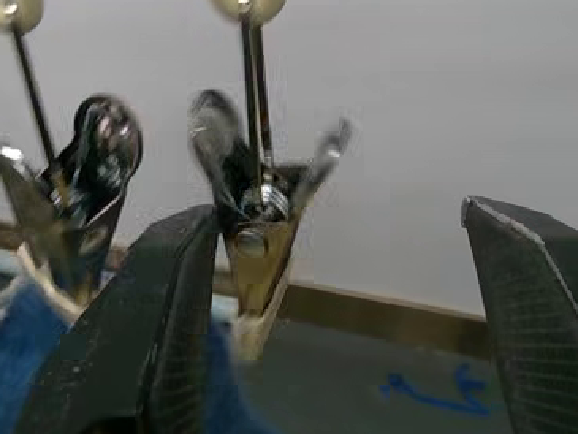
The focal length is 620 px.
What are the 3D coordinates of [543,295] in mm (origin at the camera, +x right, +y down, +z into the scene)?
(32, 10, 78)

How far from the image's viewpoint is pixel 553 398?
7.5 centimetres

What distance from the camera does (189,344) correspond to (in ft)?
0.258

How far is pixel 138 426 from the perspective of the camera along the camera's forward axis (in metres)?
0.064

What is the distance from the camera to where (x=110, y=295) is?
7.8cm

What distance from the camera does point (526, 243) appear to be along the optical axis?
0.083 m

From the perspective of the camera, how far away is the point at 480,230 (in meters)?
0.101

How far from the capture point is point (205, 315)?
91 mm

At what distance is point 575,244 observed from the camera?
0.263 ft

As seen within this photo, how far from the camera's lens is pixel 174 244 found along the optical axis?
0.085 meters

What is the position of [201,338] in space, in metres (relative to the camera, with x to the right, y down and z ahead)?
(-0.012, 0.016, 0.086)
